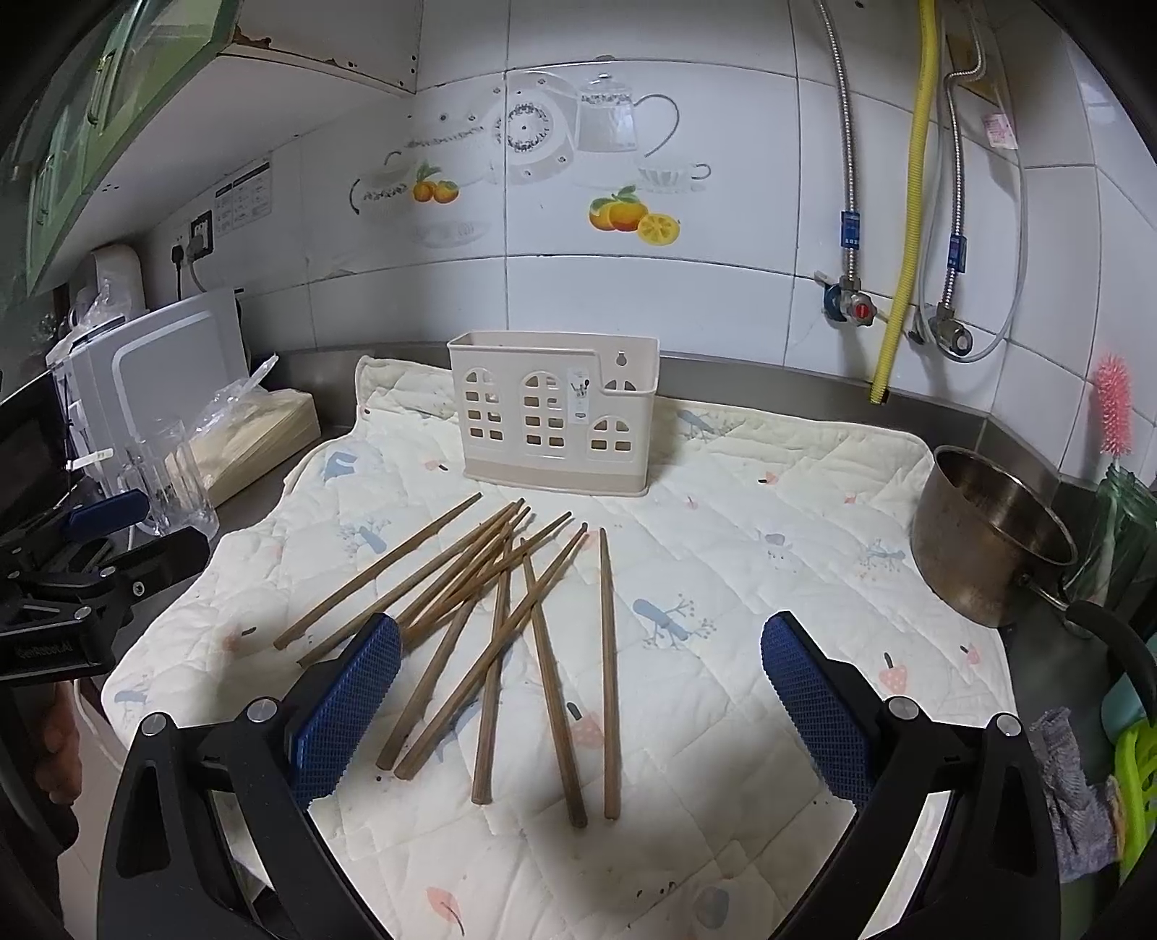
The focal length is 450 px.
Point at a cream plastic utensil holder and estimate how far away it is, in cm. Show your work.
Pixel: (552, 409)
Opposite edges: (457, 404), (651, 418)
Size in pixels = √((651 − 457)² + (418 − 404)²) = 195 px
Physical size ≈ 18.6 cm
Distance = focal length × physical size ÷ size in pixels = 450 × 18.6 ÷ 195 = 42.9 cm
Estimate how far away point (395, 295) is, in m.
0.515
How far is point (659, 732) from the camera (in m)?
0.218
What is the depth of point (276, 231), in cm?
48.6
